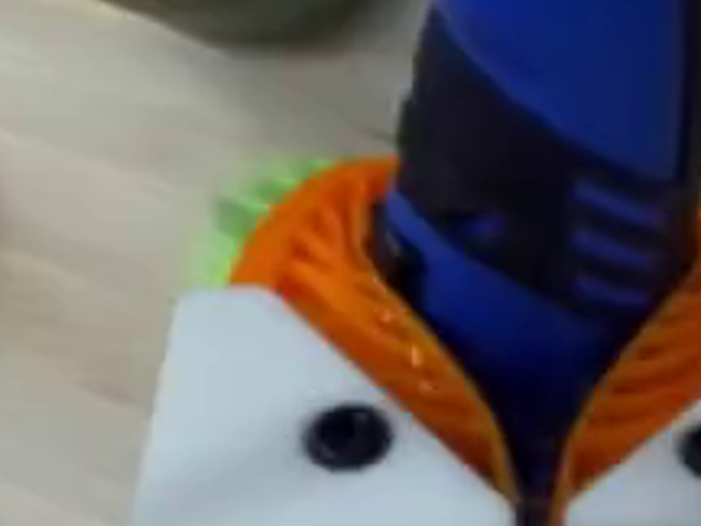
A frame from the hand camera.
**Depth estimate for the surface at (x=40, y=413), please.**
53.2 cm

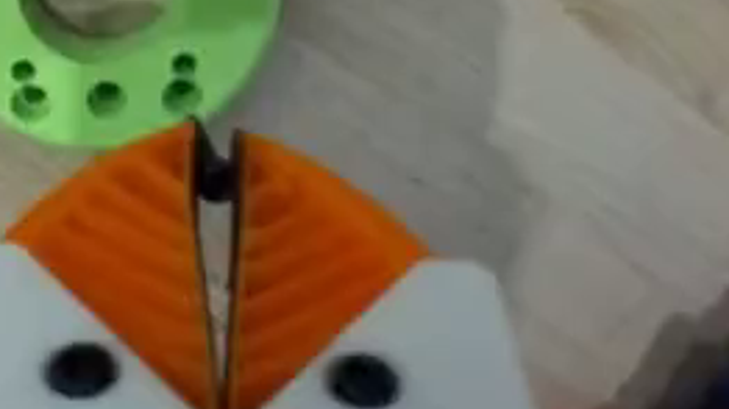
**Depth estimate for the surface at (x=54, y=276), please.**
16.0 cm

